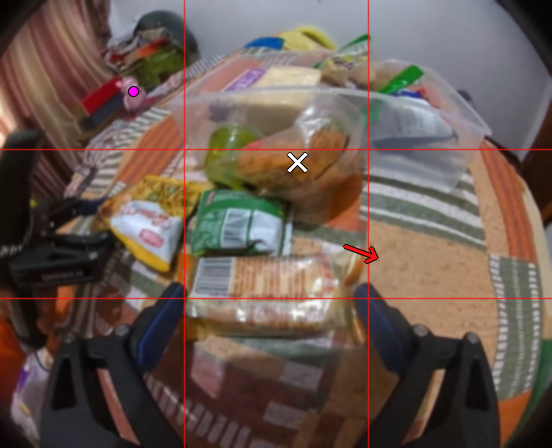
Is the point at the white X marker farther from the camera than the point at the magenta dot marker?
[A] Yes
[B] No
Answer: [B] No
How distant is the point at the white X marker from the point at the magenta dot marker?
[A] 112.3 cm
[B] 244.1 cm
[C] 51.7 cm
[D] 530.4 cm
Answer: [A] 112.3 cm
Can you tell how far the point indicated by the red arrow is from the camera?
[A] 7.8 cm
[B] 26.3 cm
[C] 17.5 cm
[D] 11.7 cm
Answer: [D] 11.7 cm
